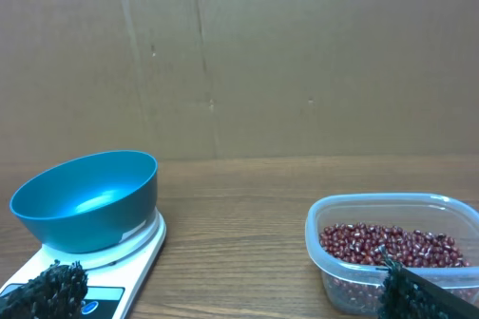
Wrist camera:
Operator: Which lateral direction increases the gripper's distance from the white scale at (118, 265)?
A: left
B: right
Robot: B
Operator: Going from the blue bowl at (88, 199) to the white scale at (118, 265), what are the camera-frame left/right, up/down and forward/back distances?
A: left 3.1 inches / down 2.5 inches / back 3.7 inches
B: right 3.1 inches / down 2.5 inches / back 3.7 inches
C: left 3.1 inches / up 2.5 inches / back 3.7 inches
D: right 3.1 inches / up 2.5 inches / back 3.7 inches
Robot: B
